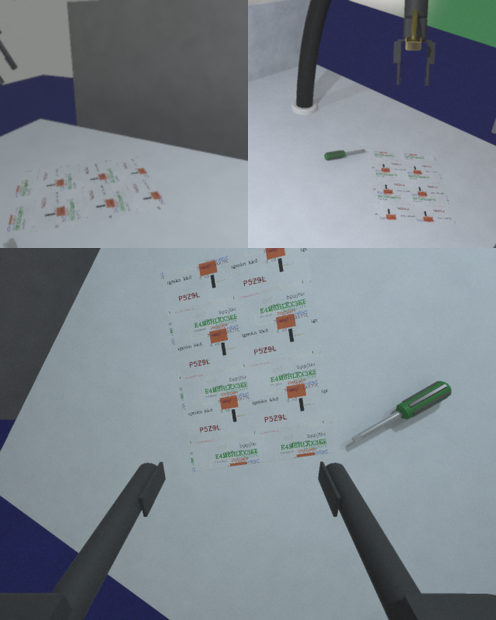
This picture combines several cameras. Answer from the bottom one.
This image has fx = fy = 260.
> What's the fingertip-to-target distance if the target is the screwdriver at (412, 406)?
about 29.4 centimeters
